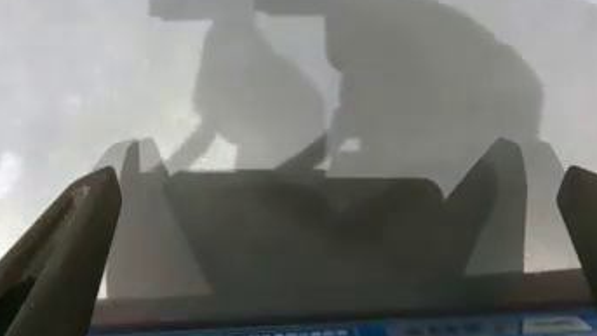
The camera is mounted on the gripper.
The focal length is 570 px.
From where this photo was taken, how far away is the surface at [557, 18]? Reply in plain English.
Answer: It's 14.8 cm away.
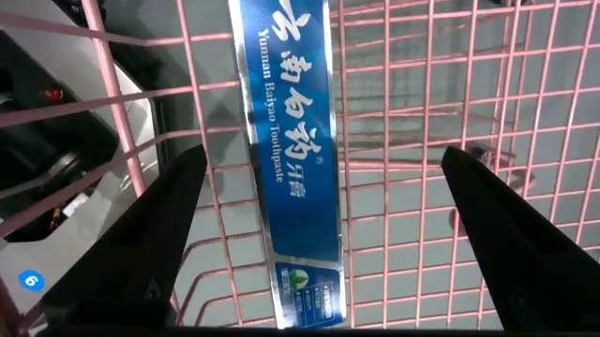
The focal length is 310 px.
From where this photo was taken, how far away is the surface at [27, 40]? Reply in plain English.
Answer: It's 54.7 cm away.
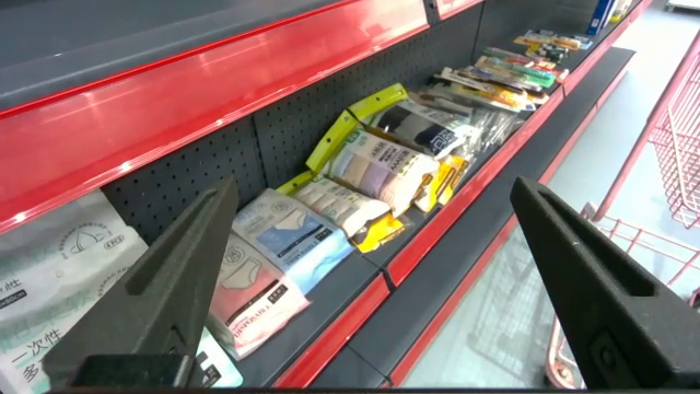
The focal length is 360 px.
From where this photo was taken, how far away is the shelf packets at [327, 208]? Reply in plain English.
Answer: It's 64.1 cm away.
